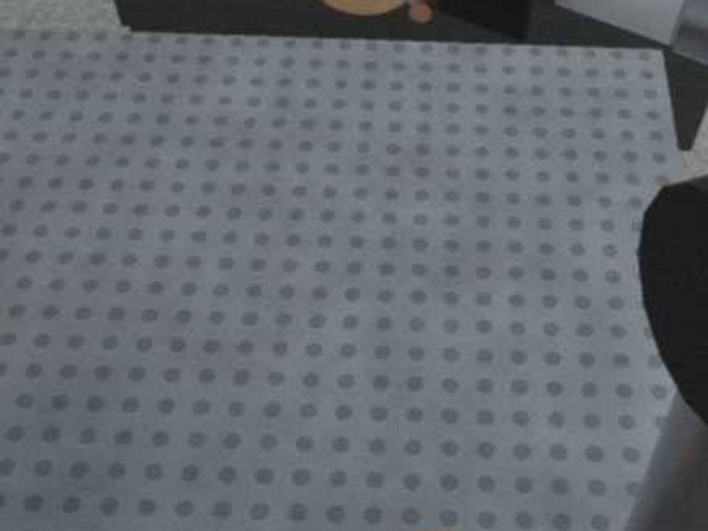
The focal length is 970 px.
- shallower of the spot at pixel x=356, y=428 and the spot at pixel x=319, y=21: The spot at pixel x=356, y=428
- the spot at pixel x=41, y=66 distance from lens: 90.3 centimetres
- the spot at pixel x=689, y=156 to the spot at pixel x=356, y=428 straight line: 136.6 centimetres
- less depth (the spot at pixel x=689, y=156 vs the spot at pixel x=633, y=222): The spot at pixel x=633, y=222
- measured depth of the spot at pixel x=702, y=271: 23.0 centimetres
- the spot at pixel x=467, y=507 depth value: 64.3 centimetres
